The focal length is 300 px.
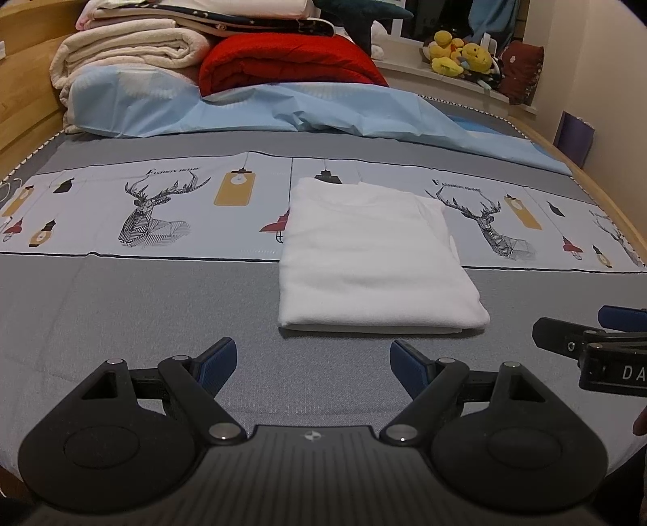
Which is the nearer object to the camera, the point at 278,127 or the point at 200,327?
the point at 200,327

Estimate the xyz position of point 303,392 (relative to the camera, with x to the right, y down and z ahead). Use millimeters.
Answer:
(-11, 115, 267)

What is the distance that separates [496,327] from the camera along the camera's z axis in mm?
332

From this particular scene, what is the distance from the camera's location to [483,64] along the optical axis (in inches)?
41.58

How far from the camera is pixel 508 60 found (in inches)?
41.04

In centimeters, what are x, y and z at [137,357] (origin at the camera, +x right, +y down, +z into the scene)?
(-19.0, 9.4, 27.0)

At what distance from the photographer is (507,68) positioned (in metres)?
1.058

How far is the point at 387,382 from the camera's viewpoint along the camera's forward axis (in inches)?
10.92

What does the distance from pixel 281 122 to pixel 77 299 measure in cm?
63.9

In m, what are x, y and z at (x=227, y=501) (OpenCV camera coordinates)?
(-0.015, 0.040, 0.039)

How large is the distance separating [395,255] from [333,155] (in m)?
0.369

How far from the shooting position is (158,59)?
2.097 ft

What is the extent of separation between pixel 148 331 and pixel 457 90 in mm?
1525

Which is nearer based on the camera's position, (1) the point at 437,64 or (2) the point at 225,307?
(2) the point at 225,307

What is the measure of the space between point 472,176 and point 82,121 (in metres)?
1.130

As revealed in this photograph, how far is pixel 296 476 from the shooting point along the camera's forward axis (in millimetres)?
47

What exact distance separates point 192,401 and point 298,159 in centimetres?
59.9

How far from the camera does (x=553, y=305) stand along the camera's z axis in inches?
14.25

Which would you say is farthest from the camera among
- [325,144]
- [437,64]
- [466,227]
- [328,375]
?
[437,64]

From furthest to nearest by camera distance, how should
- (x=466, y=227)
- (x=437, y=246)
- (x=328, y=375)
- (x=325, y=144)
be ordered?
(x=325, y=144), (x=466, y=227), (x=437, y=246), (x=328, y=375)

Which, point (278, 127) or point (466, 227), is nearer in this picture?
point (466, 227)

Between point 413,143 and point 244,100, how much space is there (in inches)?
19.16

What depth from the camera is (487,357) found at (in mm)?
300
